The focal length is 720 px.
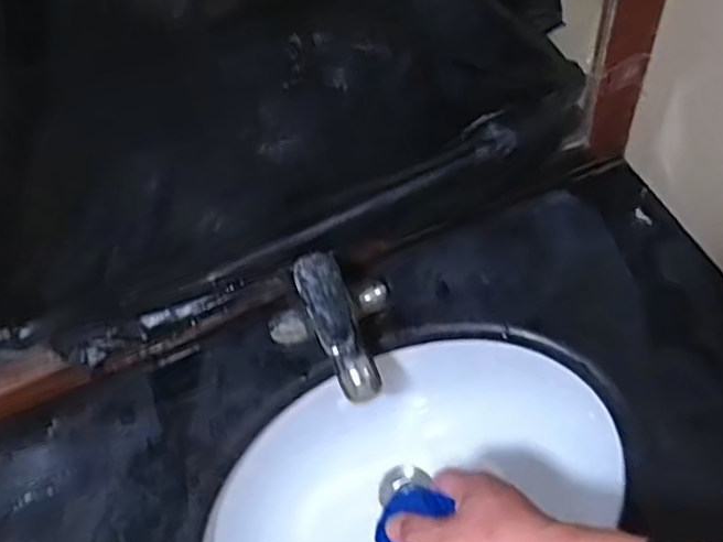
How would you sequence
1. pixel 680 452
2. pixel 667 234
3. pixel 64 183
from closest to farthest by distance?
pixel 64 183 < pixel 680 452 < pixel 667 234

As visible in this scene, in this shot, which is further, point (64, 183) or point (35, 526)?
point (35, 526)

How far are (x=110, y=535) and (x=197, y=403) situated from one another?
137 millimetres

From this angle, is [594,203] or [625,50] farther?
[594,203]

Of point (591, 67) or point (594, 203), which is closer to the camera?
point (591, 67)

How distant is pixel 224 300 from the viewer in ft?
2.448

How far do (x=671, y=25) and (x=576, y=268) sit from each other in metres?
0.273

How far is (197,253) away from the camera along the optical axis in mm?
693

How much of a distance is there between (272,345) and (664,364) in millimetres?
399

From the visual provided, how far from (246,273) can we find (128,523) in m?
0.252

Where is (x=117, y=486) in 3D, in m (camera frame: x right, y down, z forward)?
(-0.227, 0.200, 0.698)

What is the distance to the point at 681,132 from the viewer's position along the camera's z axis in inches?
28.27

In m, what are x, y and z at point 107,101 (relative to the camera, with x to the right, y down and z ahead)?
(-0.174, -0.117, 0.500)

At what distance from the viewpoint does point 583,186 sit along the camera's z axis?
0.801 metres

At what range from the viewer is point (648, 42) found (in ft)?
2.261

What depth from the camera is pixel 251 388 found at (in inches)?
29.09

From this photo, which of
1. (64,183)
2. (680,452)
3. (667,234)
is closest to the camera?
(64,183)

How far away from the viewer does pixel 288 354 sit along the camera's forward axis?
746 mm

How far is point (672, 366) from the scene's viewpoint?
0.719 m

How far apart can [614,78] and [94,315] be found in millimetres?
556

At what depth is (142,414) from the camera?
737mm

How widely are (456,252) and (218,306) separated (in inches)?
11.15

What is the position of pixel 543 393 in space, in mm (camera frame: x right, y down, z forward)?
(190, 127, 748)
